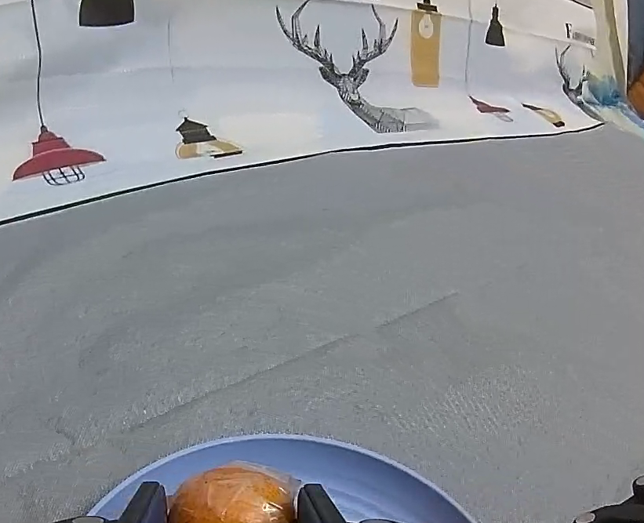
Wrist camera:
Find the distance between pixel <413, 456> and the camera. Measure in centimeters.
30.1 centimeters.
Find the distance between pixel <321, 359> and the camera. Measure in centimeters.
34.5 centimeters.
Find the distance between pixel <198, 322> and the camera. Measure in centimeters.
34.5 centimeters.
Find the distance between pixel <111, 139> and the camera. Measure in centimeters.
49.7 centimeters.
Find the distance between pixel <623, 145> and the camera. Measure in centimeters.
97.6 centimeters.
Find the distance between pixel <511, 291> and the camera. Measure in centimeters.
46.1 centimeters.
